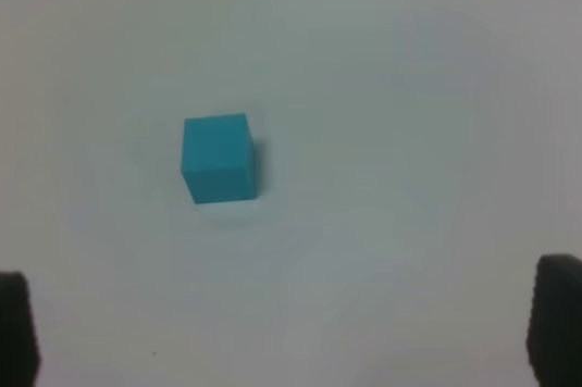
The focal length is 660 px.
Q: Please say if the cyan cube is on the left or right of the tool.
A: left
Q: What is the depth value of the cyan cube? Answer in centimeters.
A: 39.2 cm
